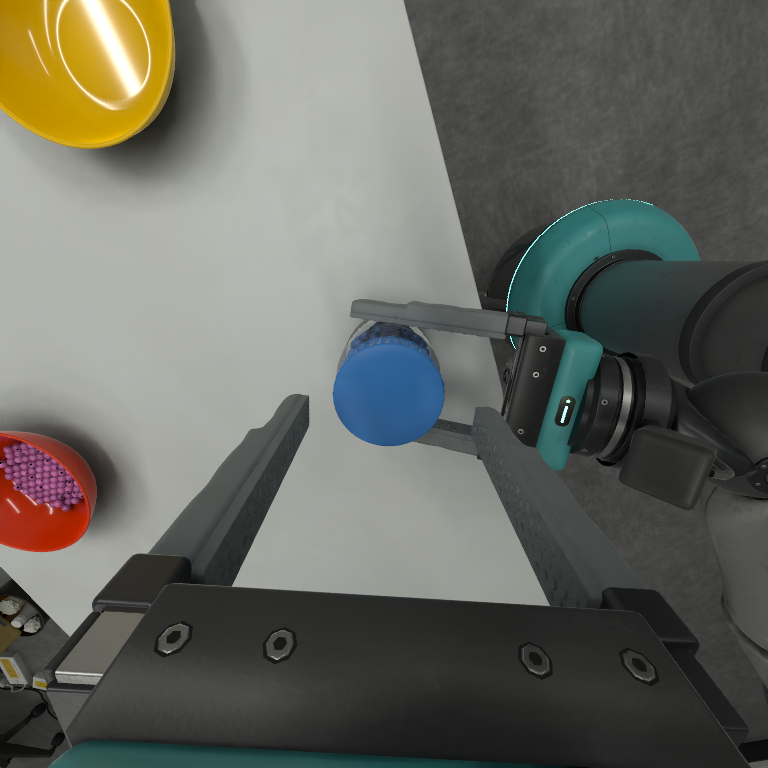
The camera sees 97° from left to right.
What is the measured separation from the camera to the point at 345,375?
183 millimetres

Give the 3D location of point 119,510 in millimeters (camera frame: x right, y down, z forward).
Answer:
(-286, 137, 364)

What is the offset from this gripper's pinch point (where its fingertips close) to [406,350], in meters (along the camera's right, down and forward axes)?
(0.008, -0.034, 0.010)

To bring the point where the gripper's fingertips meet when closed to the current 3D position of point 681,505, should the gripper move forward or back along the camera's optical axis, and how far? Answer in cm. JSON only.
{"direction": "back", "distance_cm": 4.7}

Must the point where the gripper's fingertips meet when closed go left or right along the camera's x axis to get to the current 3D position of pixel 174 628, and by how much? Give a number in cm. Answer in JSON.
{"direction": "left", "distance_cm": 3.4}

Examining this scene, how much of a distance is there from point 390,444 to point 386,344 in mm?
60

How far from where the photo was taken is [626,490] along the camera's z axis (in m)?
1.243

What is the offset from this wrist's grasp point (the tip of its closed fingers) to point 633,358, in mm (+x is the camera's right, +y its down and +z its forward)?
(142, -31, 29)

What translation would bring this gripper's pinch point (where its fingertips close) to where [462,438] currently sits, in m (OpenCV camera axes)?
(0.050, 0.021, 0.062)

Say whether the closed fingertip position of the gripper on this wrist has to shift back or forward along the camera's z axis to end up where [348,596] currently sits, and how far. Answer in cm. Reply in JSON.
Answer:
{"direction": "back", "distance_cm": 11.1}

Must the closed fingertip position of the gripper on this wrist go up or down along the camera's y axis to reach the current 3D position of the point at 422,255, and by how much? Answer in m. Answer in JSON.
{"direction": "up", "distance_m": 0.119}

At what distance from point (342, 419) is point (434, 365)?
6.0cm

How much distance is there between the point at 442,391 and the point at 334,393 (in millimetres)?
60

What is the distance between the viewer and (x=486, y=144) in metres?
0.876

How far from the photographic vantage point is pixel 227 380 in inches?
12.23

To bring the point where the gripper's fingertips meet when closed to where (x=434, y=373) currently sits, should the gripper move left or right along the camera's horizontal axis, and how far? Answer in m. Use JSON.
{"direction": "right", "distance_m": 0.024}

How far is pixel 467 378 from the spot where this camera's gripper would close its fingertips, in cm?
15.9

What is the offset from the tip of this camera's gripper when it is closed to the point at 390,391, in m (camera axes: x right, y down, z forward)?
(0.000, -0.012, 0.019)

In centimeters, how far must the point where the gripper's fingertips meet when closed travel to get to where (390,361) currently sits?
3.1

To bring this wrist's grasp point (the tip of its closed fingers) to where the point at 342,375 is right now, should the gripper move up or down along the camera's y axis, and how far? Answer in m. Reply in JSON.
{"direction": "up", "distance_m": 0.021}
